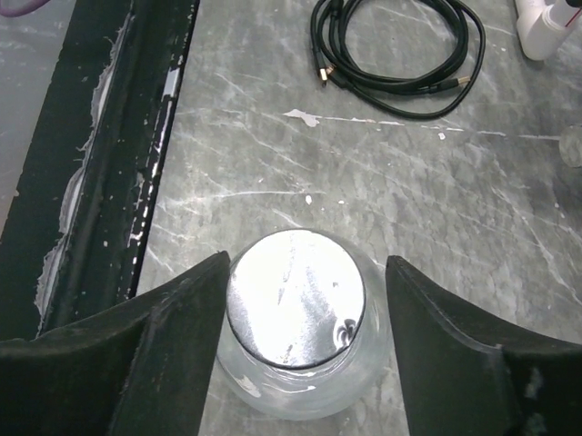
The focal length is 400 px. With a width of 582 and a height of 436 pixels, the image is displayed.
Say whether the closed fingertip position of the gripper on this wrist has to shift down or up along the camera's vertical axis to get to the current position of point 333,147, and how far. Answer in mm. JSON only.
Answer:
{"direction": "up", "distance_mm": 84}

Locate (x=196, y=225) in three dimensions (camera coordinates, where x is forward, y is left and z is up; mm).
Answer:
(348, 81, -7)

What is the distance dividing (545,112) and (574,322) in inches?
7.98

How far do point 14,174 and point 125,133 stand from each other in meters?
0.101

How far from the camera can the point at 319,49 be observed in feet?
1.275

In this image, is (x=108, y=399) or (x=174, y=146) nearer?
(x=108, y=399)

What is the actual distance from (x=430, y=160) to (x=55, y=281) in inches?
13.35

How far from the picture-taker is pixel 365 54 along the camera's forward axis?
39.5cm

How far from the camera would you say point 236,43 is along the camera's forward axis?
1.325 feet

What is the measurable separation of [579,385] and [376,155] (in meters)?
0.333

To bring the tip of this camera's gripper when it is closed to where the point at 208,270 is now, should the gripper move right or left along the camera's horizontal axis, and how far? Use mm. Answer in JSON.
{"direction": "left", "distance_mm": 32}

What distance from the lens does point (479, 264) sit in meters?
0.329

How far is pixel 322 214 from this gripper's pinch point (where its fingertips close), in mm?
200

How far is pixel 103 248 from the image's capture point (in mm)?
344

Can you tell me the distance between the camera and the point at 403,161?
35.9 centimetres

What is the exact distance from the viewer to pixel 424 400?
0.094 metres

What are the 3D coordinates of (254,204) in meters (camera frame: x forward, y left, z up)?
(0.352, 0.032, 0.012)

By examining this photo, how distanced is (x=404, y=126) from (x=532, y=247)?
159 millimetres

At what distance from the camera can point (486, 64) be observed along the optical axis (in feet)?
1.275

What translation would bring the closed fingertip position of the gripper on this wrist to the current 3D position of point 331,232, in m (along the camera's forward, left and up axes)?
(0.193, -0.030, 0.006)

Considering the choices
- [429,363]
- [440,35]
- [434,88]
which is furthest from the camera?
[440,35]

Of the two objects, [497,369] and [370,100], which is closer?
[497,369]

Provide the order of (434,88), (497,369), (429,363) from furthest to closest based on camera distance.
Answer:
(434,88) → (429,363) → (497,369)

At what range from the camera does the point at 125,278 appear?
33.6 centimetres

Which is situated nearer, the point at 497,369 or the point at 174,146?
the point at 497,369

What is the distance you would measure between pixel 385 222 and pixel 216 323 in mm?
235

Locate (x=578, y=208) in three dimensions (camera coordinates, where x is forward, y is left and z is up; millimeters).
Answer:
(340, -264, 9)
